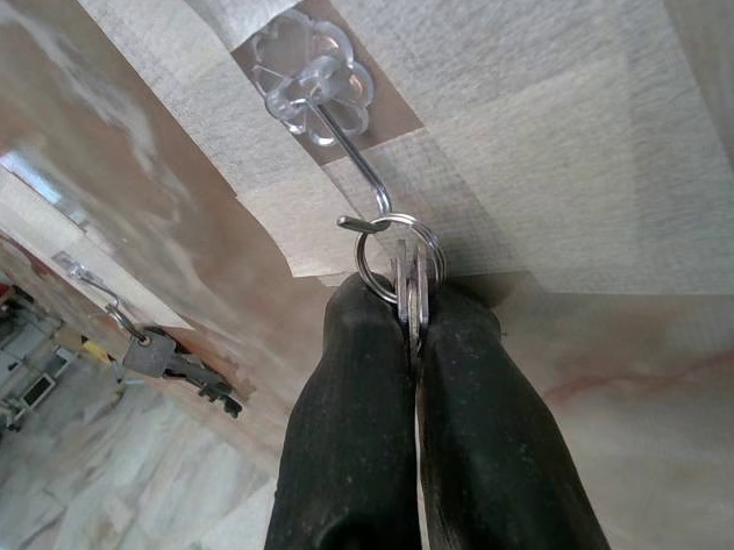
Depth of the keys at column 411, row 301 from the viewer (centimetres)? 9.3 cm.
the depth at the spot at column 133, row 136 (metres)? 0.118 m.
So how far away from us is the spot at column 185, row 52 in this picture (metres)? 0.085 m.
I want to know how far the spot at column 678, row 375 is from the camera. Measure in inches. 3.4 in.
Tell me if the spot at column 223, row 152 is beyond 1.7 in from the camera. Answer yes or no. Yes.
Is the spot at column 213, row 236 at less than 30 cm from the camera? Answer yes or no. Yes.
